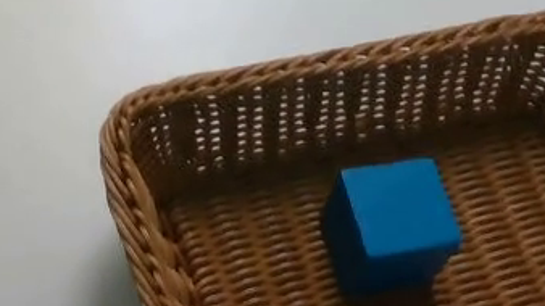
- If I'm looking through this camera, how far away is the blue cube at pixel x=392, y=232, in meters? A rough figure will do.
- 0.47 m
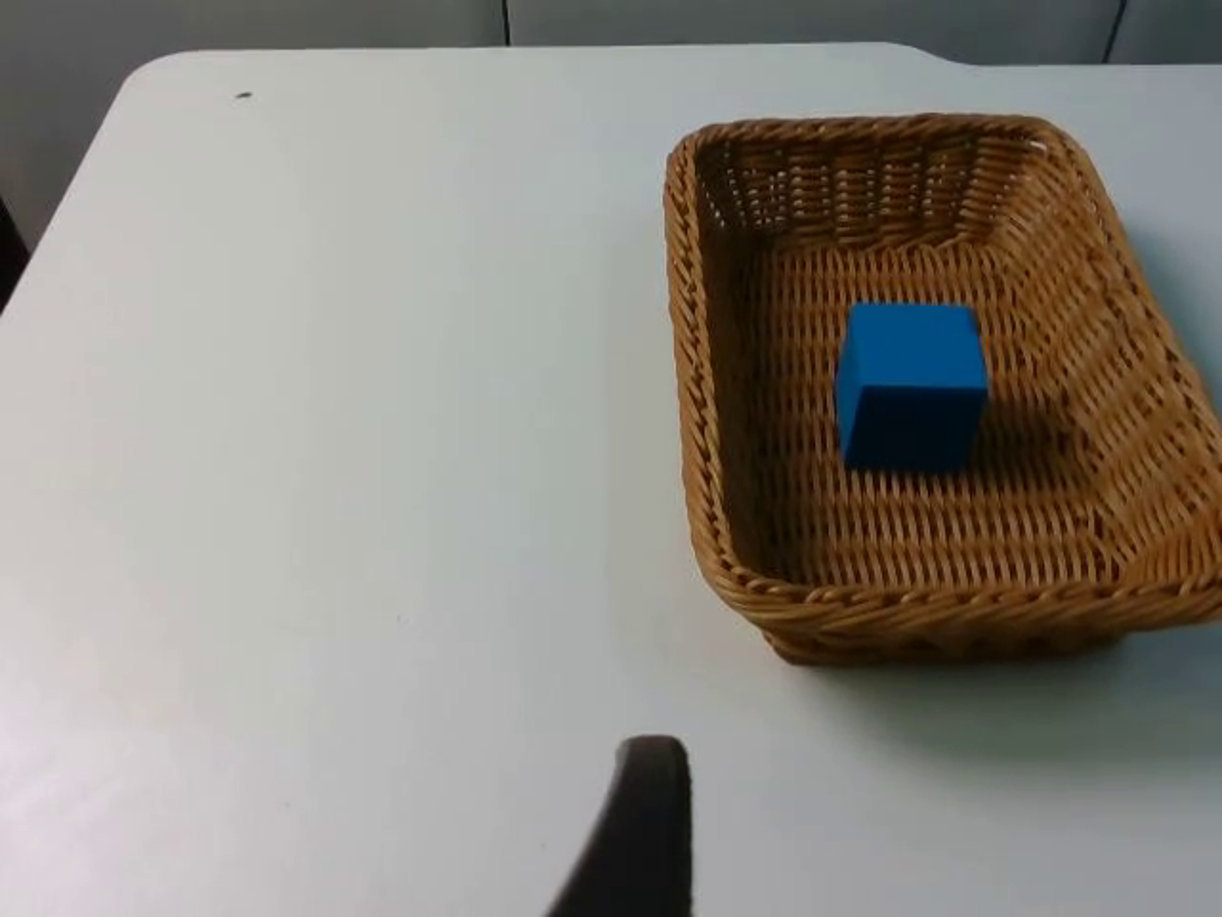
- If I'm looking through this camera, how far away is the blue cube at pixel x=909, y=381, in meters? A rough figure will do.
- 0.46 m
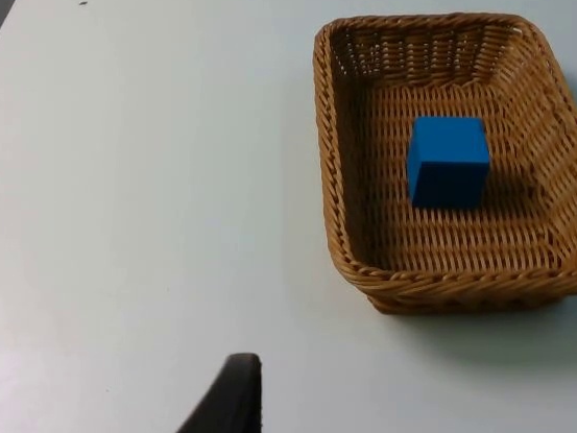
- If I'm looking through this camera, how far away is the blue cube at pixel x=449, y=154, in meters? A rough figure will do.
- 0.47 m
